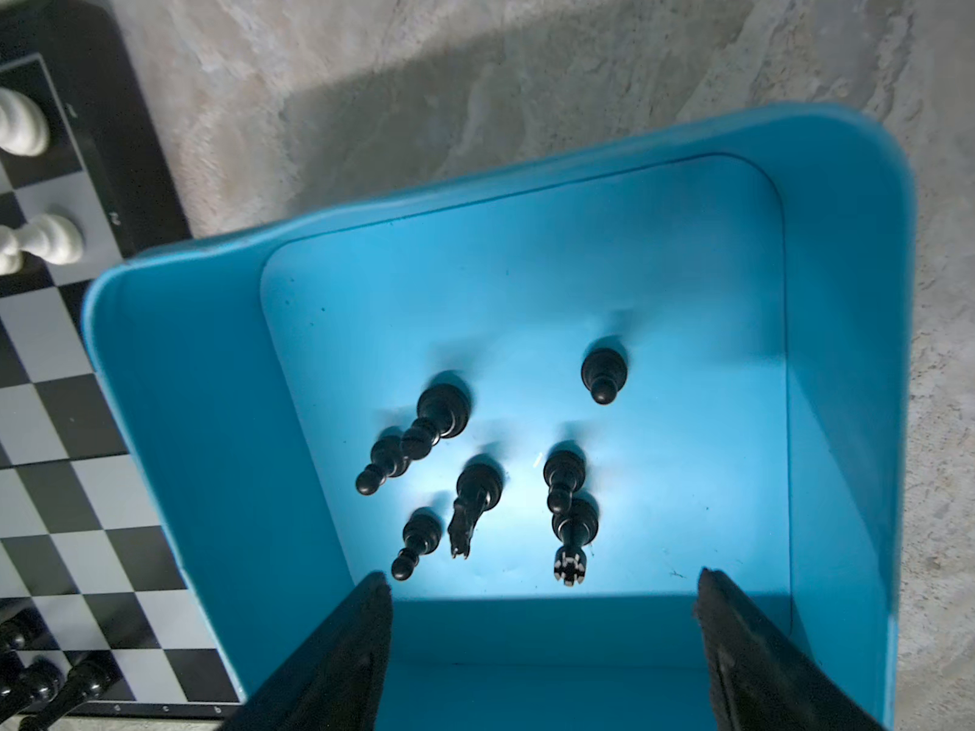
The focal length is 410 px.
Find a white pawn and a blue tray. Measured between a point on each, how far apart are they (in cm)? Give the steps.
White pawn: at (56, 250), depth ≈ 14.0 cm
Blue tray: at (715, 242), depth ≈ 12.9 cm
Offset across the image ≈ 21.9 cm
Depth offset = 14.0 − 12.9 = 1.1 cm
Total distance = √(offset across the image² + depth offset²) = √(21.9² + 1.1²) = 21.9 cm
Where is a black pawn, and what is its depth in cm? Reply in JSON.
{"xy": [422, 529], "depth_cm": 16.8}
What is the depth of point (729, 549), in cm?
15.6
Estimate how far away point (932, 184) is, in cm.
12.0
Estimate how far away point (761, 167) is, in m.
0.122
